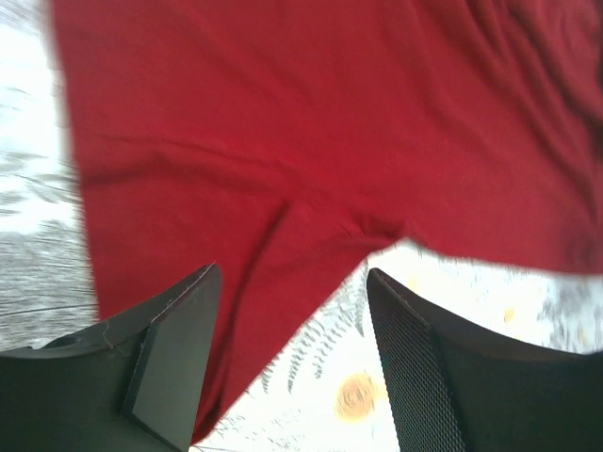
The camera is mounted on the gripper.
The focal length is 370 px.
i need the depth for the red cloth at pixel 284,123 Around 23.4cm.
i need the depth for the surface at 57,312 Around 18.3cm.
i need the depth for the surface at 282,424 Around 24.3cm.
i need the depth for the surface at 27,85 Around 17.3cm.
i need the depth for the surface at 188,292 Around 10.9cm.
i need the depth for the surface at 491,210 Around 32.6cm.
